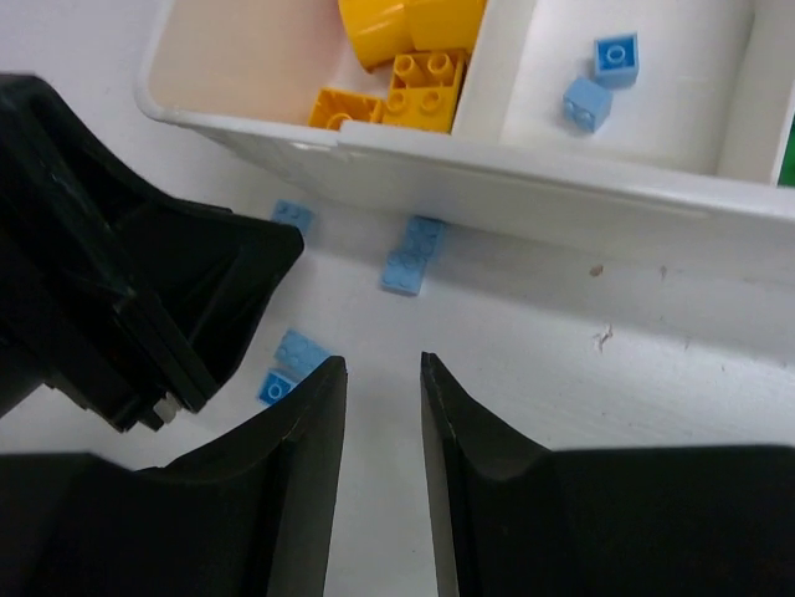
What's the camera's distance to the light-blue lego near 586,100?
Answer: 7.3 inches
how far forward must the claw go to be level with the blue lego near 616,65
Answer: 4.4 inches
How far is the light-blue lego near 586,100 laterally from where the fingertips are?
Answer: right: 3.0 inches
